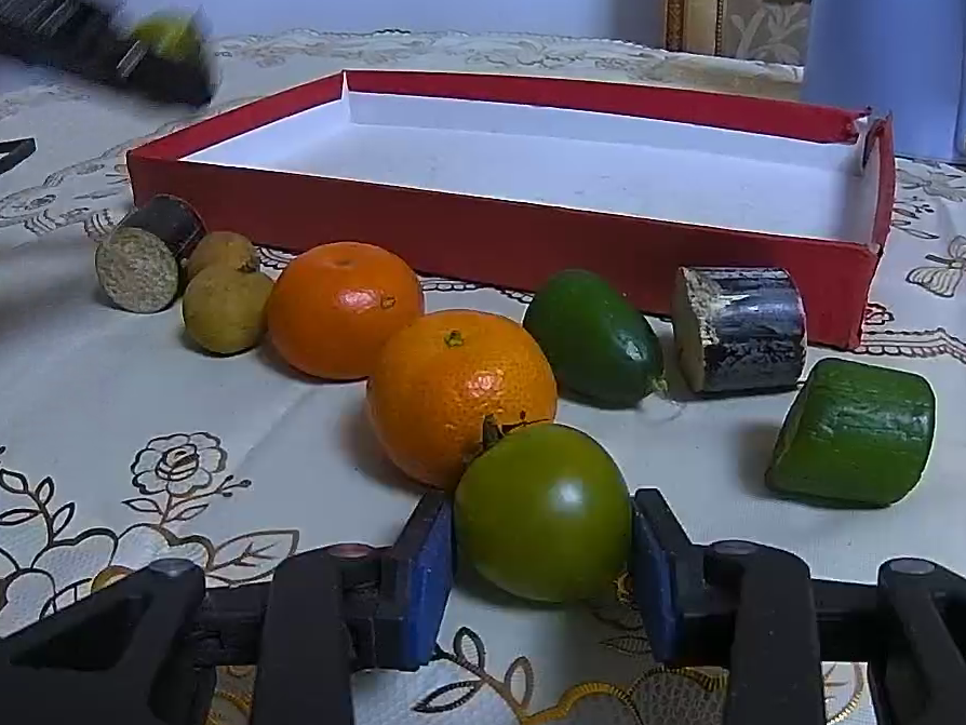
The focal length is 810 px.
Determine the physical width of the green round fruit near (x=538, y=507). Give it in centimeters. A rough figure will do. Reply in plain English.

roughly 3 cm

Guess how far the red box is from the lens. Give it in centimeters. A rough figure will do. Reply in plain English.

It's roughly 27 cm from the lens.

